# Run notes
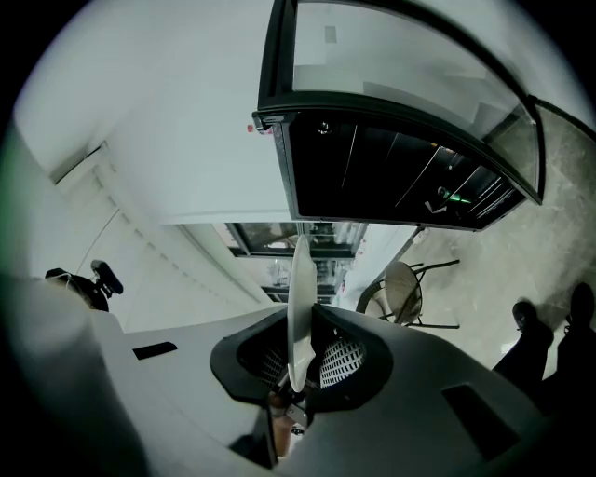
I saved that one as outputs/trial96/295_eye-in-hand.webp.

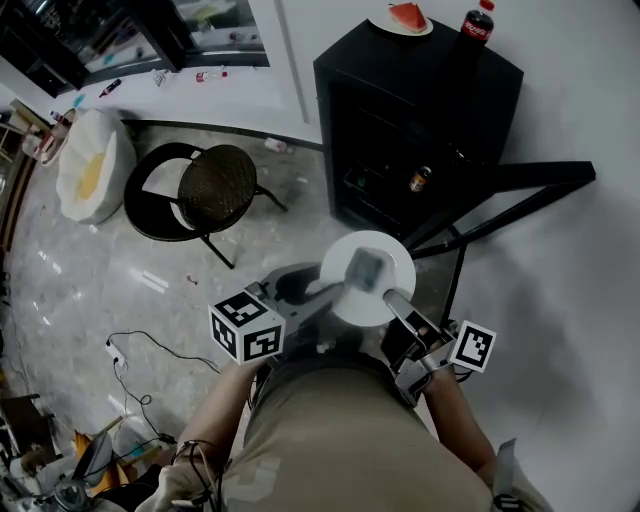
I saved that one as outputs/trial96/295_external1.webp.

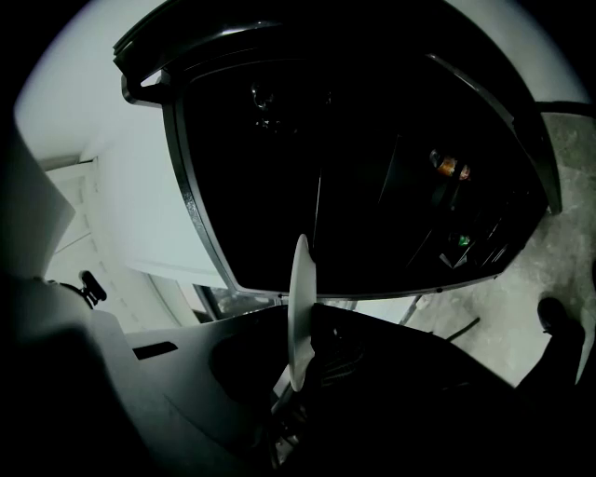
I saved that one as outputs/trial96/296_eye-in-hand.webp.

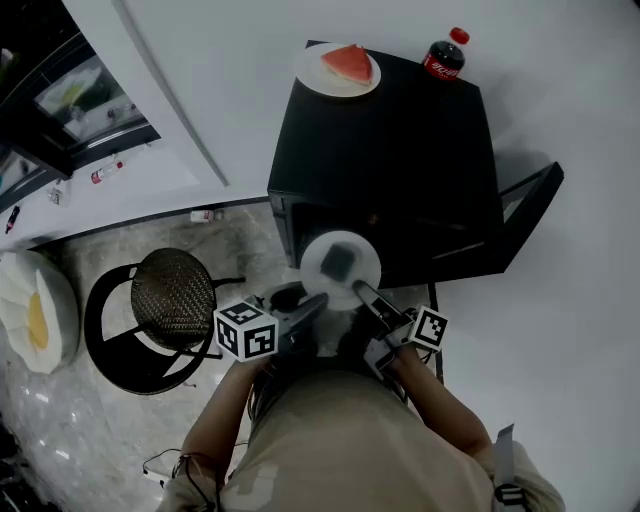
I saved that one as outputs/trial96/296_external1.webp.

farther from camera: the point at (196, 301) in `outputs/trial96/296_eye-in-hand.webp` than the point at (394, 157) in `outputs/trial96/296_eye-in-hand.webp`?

yes

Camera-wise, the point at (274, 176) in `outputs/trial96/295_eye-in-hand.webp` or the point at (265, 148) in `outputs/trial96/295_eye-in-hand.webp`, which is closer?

point at (265, 148) in `outputs/trial96/295_eye-in-hand.webp`

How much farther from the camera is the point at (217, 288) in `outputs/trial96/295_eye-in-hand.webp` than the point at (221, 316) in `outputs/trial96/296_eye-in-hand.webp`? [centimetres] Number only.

86.6

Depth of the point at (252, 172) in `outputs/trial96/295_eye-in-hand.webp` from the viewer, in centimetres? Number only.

64.8

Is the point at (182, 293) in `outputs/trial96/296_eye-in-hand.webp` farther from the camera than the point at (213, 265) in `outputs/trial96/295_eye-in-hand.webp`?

no

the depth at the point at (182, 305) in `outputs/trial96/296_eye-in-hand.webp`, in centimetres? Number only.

112.4

